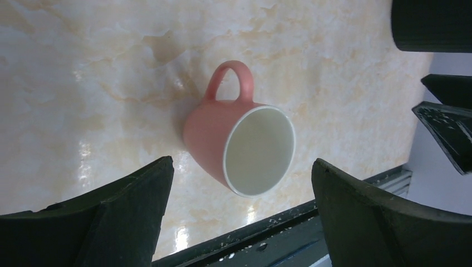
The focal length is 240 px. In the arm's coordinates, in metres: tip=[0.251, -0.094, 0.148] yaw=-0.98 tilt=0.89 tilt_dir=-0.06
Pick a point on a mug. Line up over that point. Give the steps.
Mug: at (257, 162)
Going straight down, the gripper lands at: (163, 130)
Gap right in the picture: about 0.070 m
Gap up in the picture: about -0.029 m
Picture right, in the arm's axes = (cos(yaw), sin(yaw)) = (cos(-0.98), sin(-0.98)) = (0.557, -0.830)
Picture up, in the arm's axes = (-sin(yaw), cos(yaw)) = (0.830, 0.557)
Move = gap right * picture right + gap up * picture up = 0.070 * (0.557, -0.830) + (-0.029) * (0.830, 0.557) = (0.015, -0.074) m
Target = tip + move = (0.251, -0.094) + (0.015, -0.074) = (0.266, -0.168) m
Length of the move = sqrt(0.015^2 + (-0.074)^2) = 0.076 m
Already lined up (within 0.02 m)? 0.076 >= 0.02, so no
